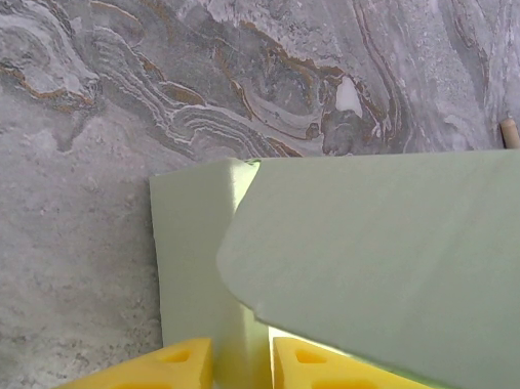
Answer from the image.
| the round wooden stick at <509, 126> L/R | Right |
